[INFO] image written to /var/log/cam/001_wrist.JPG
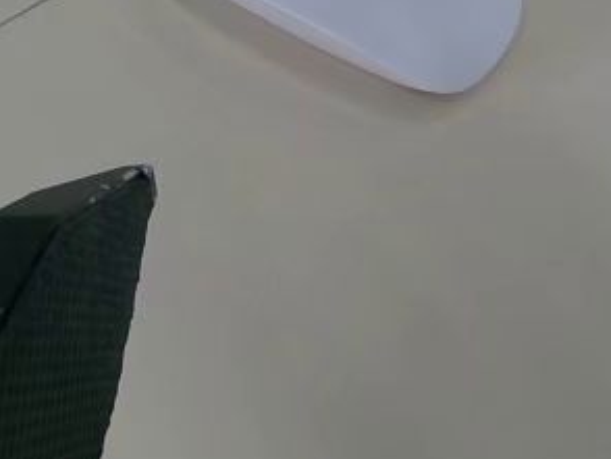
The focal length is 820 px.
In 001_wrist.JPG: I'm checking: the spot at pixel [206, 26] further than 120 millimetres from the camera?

Yes

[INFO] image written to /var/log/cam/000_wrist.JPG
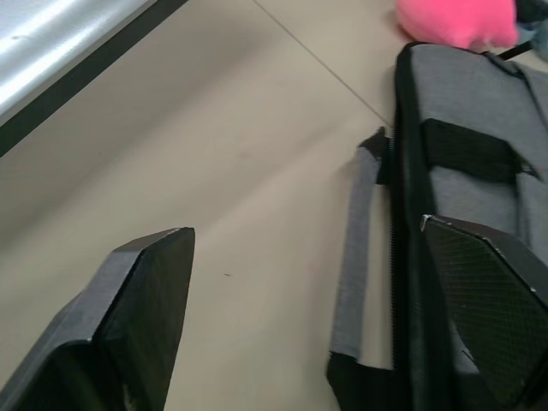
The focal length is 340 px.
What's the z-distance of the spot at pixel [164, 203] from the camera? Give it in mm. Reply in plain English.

The distance between the lens and the spot at pixel [164, 203] is 174 millimetres.

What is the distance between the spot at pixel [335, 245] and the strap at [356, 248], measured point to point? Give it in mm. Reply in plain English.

The Euclidean distance from the spot at pixel [335, 245] to the strap at [356, 248] measures 24 millimetres.

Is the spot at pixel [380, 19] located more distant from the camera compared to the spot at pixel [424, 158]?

Yes

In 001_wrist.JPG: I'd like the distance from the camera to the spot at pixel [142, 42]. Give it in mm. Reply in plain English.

Relative to the camera, the spot at pixel [142, 42] sits at a depth of 286 millimetres.

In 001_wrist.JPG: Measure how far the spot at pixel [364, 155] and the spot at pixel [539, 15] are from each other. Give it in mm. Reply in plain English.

The spot at pixel [364, 155] and the spot at pixel [539, 15] sit about 75 millimetres from each other.

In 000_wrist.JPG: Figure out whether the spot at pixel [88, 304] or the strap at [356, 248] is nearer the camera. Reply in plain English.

Between the spot at pixel [88, 304] and the strap at [356, 248], the nearer to the camera turns out to be the spot at pixel [88, 304].

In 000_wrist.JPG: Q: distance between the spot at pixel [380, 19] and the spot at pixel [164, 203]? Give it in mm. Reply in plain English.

The distance of the spot at pixel [380, 19] from the spot at pixel [164, 203] is about 286 millimetres.

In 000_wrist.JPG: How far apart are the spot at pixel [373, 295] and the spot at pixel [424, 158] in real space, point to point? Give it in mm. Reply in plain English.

The distance from the spot at pixel [373, 295] to the spot at pixel [424, 158] is 88 millimetres.

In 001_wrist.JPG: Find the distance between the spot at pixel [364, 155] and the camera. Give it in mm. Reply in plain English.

The spot at pixel [364, 155] is at a depth of 249 millimetres.

